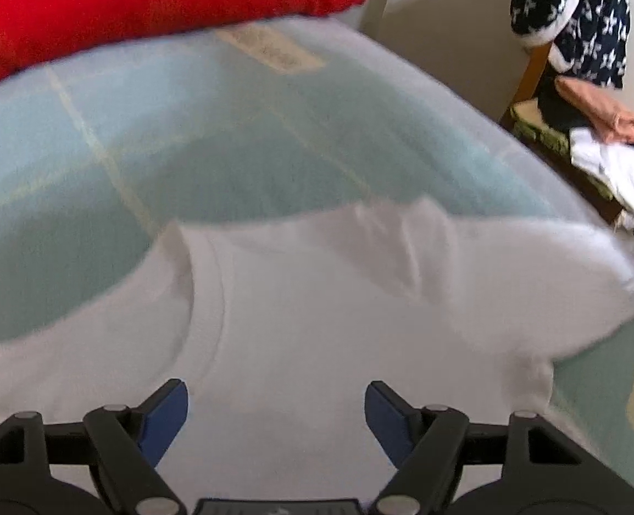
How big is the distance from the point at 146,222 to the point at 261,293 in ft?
0.275

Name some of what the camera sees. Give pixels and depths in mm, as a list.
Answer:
- bed (8, 184): 216 mm
- white T-shirt (310, 316): 201 mm

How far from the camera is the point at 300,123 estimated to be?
329 mm

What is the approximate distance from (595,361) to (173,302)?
29.2 centimetres

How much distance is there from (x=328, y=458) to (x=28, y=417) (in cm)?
12.2

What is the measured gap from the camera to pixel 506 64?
118.7 cm

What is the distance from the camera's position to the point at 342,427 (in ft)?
0.555

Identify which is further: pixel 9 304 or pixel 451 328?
pixel 451 328

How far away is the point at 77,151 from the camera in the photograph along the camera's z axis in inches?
9.77

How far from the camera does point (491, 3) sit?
111.8cm

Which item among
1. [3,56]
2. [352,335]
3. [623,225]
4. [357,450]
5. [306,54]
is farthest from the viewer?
[623,225]

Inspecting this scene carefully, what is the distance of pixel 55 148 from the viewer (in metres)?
0.246

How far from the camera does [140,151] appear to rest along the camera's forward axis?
0.858ft

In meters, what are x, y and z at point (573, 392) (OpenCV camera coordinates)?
(0.175, 0.085, 0.224)

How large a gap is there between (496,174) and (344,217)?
0.205 metres

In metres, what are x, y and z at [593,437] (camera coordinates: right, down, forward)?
(0.188, 0.113, 0.207)

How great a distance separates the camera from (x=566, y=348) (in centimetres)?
24.6

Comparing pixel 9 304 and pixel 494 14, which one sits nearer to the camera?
pixel 9 304
